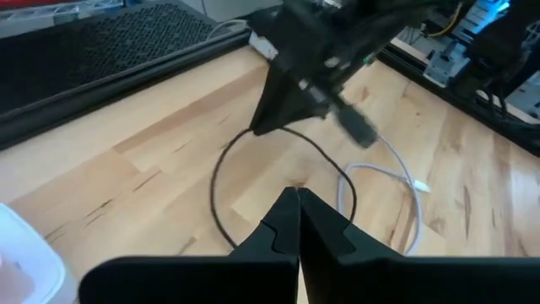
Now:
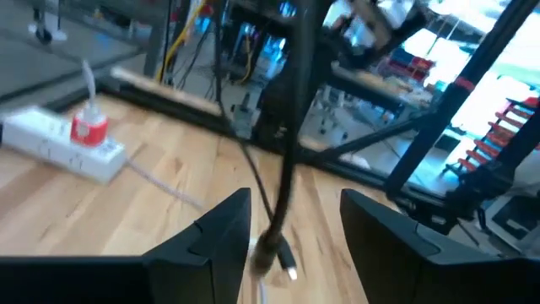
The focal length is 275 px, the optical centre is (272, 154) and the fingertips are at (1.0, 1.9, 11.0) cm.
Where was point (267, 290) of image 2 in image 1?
[423, 229]
